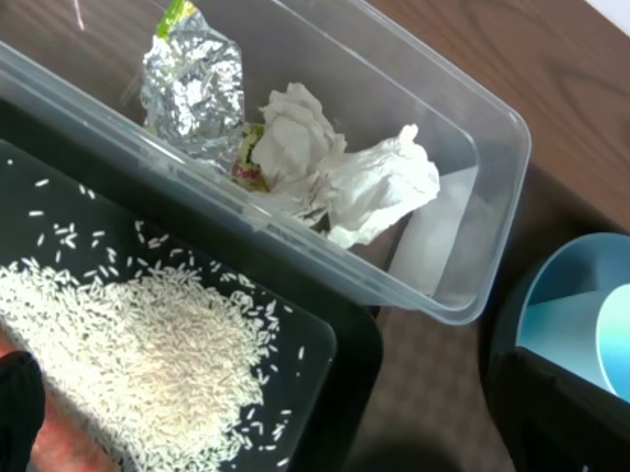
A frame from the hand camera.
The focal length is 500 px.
Prompt: Suppose the light-blue cup gets packed so it sits right over the foil wrapper. In the photo, does the light-blue cup move left or right?
1: left
2: right
Response: 1: left

Prompt: If the light-blue cup stays put and the foil wrapper is nudged sideways toward it, is the foil wrapper nudged right or left?
1: left
2: right
Response: 2: right

Prompt: Suppose you tipped the photo onto its side so its top edge faced right. Which of the foil wrapper or the light-blue cup would sit nearer the left edge?
1: the foil wrapper
2: the light-blue cup
Response: 2: the light-blue cup

Prompt: Treated as a south-up map, would the light-blue cup lie to the south of the foil wrapper?
1: no
2: yes
Response: 1: no

